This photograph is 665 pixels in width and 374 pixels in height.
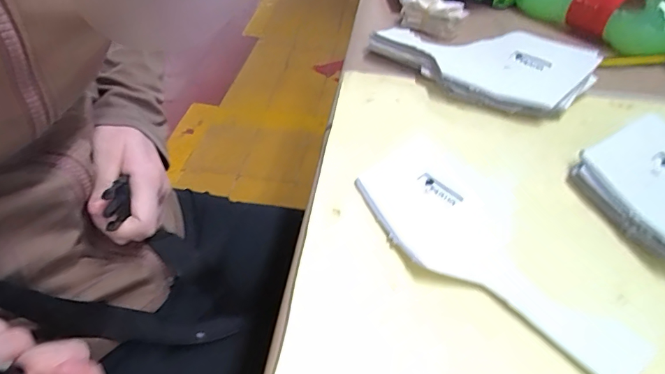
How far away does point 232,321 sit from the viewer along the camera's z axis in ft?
1.30

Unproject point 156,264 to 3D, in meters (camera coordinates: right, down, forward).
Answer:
(-0.143, 0.063, 0.340)

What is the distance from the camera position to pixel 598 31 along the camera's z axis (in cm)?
50.4

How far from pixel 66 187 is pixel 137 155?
58 mm

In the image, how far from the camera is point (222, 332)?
1.268ft

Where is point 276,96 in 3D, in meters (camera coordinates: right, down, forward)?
(-0.223, -0.348, 1.698)

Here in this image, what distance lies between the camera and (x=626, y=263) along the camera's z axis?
10.95 inches

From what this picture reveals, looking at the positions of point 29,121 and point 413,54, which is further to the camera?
point 413,54

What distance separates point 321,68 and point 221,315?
1.54 m

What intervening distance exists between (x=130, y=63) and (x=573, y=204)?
0.35 metres

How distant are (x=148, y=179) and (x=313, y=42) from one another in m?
1.78

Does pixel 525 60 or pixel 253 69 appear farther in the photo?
pixel 253 69

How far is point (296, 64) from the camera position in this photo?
73.22 inches

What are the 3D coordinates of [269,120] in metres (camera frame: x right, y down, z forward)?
(-0.235, -0.242, 1.597)

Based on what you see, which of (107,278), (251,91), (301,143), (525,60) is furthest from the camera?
(251,91)

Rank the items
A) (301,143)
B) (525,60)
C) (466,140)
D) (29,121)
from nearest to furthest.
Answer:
(29,121)
(466,140)
(525,60)
(301,143)

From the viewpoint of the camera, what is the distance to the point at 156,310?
0.34 meters

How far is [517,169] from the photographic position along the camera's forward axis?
338mm

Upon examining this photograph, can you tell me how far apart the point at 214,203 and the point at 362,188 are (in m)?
0.25

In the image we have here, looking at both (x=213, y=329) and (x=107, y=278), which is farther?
(x=213, y=329)

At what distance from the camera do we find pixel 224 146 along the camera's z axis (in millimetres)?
1511

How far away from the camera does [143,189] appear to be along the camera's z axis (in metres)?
0.31

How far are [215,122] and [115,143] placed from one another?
4.312 feet
